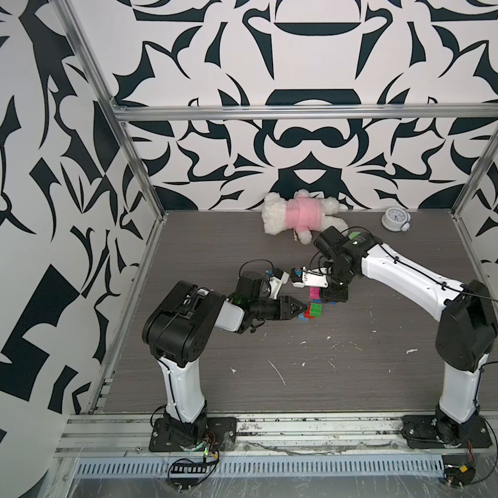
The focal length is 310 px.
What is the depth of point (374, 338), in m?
0.917
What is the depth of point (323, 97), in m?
0.926
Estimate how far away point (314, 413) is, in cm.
79.0
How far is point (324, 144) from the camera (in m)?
1.061
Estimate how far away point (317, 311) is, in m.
0.910
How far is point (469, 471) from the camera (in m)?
0.714
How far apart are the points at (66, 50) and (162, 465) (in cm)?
103.2
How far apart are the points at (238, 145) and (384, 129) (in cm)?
48.4
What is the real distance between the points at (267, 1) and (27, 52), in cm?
53.8
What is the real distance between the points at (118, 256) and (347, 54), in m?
0.910
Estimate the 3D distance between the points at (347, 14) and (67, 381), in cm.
113.8
